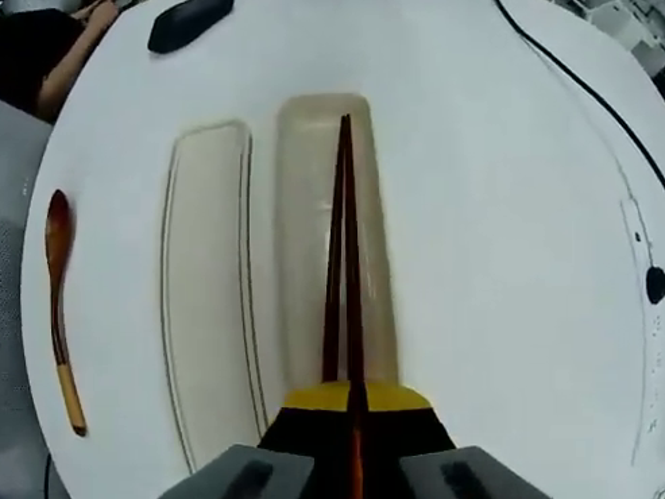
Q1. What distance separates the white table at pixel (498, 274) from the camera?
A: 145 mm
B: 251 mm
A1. A: 145 mm

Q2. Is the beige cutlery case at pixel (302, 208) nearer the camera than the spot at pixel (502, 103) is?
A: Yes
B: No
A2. A: Yes

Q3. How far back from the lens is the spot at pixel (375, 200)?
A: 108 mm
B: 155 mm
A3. B: 155 mm

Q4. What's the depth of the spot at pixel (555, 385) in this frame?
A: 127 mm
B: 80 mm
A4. A: 127 mm

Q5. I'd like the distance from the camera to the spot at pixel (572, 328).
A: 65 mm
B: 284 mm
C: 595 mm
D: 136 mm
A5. D: 136 mm

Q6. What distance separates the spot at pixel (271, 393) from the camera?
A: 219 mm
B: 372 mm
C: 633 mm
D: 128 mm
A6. D: 128 mm

